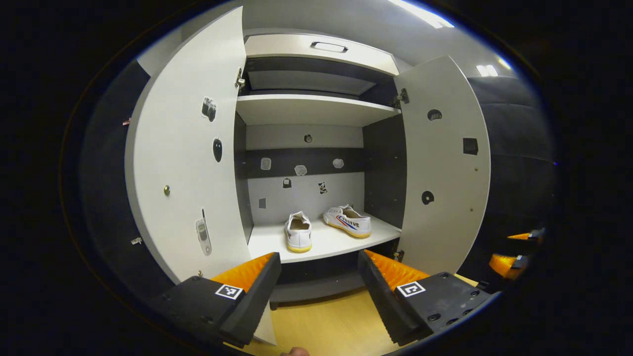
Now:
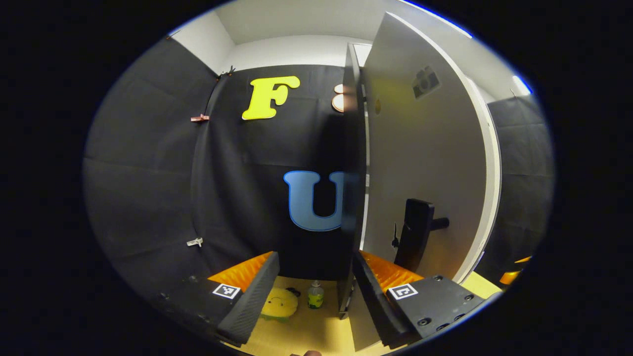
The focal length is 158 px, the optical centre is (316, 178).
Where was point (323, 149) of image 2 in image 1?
hidden
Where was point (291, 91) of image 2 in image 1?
hidden
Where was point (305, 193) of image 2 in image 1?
hidden
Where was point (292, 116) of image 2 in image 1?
hidden
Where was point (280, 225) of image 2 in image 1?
hidden
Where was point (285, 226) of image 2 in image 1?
hidden
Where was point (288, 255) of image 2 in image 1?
hidden
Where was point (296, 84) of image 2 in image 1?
hidden
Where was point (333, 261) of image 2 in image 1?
hidden
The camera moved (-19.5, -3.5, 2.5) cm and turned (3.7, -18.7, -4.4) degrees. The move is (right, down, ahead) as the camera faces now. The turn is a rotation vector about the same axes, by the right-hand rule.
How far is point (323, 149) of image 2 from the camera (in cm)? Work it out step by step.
Same point in image 1: hidden, so can't triangulate
Estimated depth ≈ 64.3 cm
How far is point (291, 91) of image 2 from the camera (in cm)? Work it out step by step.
Same point in image 1: hidden, so can't triangulate
Estimated depth ≈ 66.3 cm
